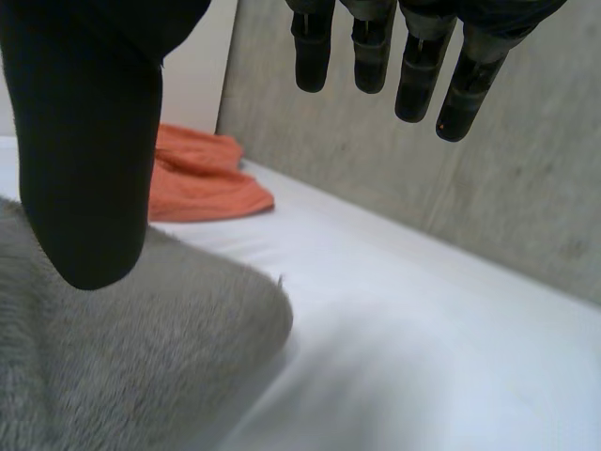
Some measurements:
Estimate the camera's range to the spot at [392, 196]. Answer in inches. 27.5 inches.
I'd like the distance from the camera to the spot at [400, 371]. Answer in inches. 11.0 inches.
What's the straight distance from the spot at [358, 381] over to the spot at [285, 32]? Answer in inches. 29.4 inches.
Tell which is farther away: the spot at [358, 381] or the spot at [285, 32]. The spot at [285, 32].
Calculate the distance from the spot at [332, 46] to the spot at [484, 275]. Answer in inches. 20.0 inches.
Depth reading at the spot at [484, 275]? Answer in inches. 21.1 inches.
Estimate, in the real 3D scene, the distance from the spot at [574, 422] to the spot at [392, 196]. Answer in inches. 18.4 inches.
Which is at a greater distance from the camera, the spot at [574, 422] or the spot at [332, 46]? The spot at [332, 46].
